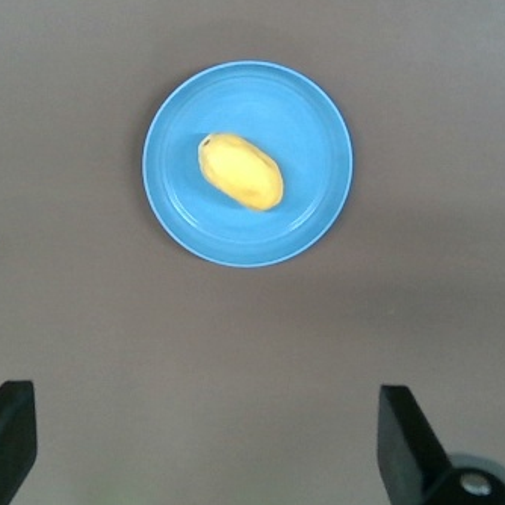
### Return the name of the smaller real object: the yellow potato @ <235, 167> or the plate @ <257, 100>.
the yellow potato

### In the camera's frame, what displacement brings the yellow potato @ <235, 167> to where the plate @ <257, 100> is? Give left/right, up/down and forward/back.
2.0 centimetres to the right, 6.4 centimetres up, 4.1 centimetres forward

